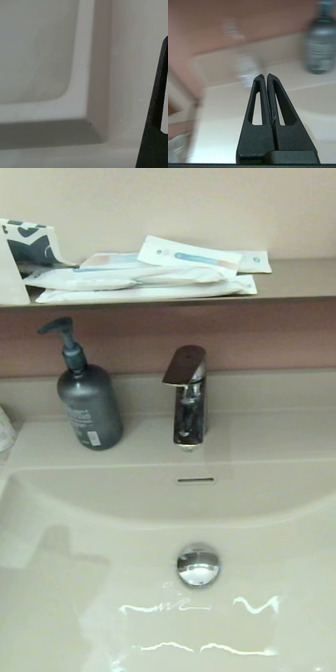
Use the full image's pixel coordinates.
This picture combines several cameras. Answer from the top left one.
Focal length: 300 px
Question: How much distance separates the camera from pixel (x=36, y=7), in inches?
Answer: ~15 inches

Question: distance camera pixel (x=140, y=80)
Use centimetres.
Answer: ~29 centimetres

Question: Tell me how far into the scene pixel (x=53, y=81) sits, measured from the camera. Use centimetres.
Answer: ~33 centimetres

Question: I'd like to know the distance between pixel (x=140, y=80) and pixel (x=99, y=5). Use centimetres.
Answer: ~8 centimetres

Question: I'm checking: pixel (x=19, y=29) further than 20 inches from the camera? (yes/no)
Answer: no

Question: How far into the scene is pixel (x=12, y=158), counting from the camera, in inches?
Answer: ~11 inches

